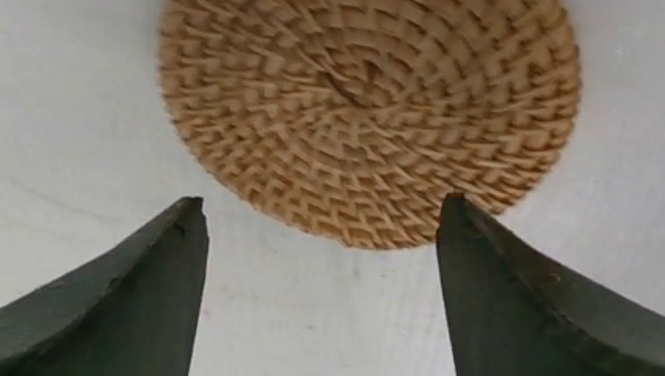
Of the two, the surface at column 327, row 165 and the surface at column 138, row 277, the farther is the surface at column 327, row 165.
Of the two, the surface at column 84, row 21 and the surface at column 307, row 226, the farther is the surface at column 307, row 226.
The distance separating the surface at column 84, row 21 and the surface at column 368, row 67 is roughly 7 centimeters.
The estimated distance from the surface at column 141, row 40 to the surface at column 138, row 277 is 9 centimeters.
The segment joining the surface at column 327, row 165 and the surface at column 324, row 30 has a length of 4 centimeters.
